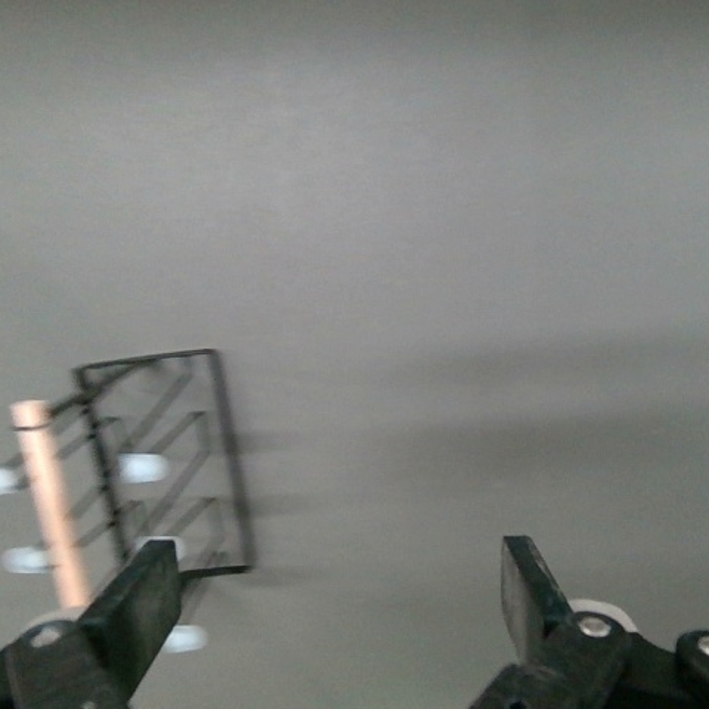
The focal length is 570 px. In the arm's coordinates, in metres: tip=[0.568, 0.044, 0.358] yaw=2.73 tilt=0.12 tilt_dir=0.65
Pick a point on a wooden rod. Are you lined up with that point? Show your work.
Wooden rod: pixel (30, 414)
Going straight down, the gripper lands at: (389, 354)
Gap right in the picture ~ -0.221 m
Gap up in the picture ~ -0.005 m
Picture right, in the arm's axes = (cos(yaw), sin(yaw)) = (cos(2.73), sin(2.73)) = (-0.916, 0.400)
Picture up, in the arm's axes = (-sin(yaw), cos(yaw)) = (-0.400, -0.916)
Move = gap right * picture right + gap up * picture up = -0.221 * (-0.916, 0.400) + (-0.005) * (-0.400, -0.916) = (0.204, -0.084) m
New position = tip + move = (0.568, 0.044) + (0.204, -0.084) = (0.772, -0.040) m
Length of the move = sqrt(0.204**2 + (-0.084)**2) = 0.221 m
Lined up (within 0.02 m)? 0.221 >= 0.02, so no
